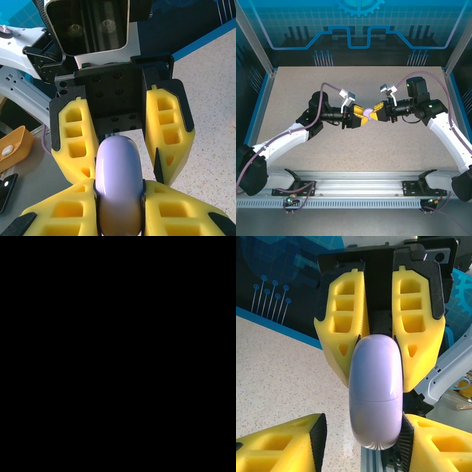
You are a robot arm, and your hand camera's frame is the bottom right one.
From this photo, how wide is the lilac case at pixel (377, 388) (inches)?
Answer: 0.8
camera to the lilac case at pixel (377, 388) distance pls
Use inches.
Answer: 2.7
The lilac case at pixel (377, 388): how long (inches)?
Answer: 1.8
